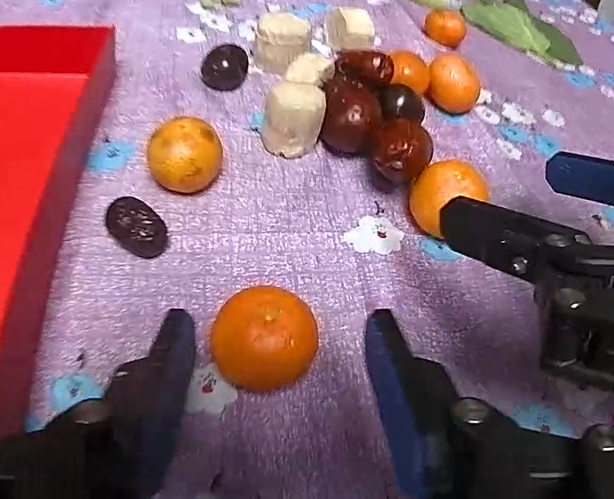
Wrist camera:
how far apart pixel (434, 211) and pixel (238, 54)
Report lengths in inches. 6 in
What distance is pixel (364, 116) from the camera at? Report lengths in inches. 9 in
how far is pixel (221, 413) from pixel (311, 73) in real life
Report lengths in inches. 7 in
